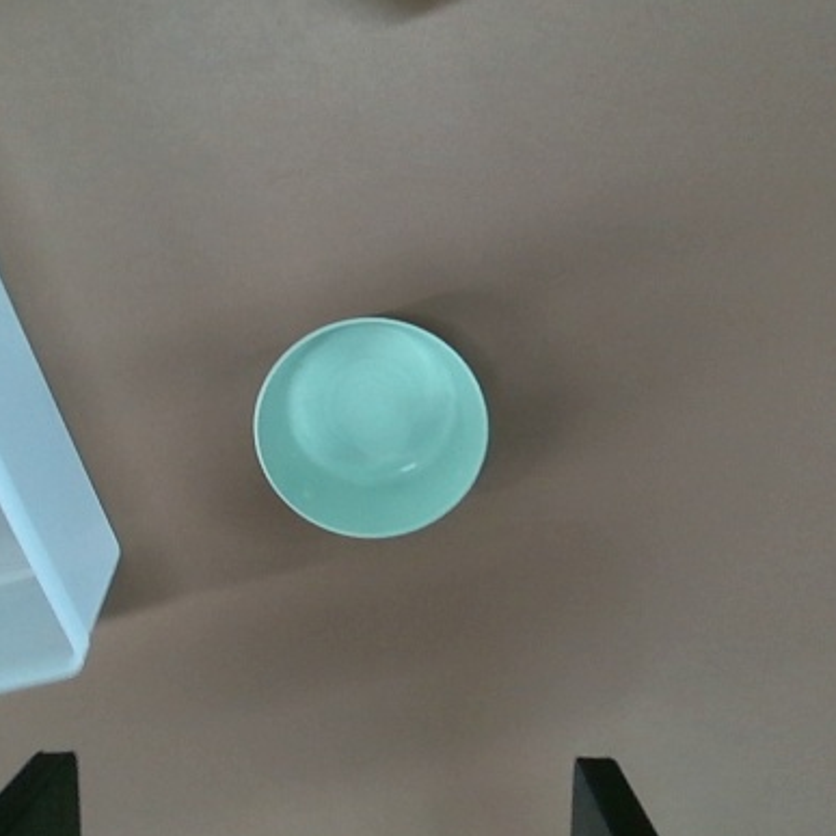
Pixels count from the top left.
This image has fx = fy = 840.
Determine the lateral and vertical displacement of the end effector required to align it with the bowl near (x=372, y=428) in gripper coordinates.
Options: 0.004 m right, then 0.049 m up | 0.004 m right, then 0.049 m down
0.004 m right, then 0.049 m up
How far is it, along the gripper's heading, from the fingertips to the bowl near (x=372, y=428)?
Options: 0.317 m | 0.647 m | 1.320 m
0.317 m
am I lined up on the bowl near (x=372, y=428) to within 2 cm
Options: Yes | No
No
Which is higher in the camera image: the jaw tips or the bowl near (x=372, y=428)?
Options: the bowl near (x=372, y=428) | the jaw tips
the bowl near (x=372, y=428)
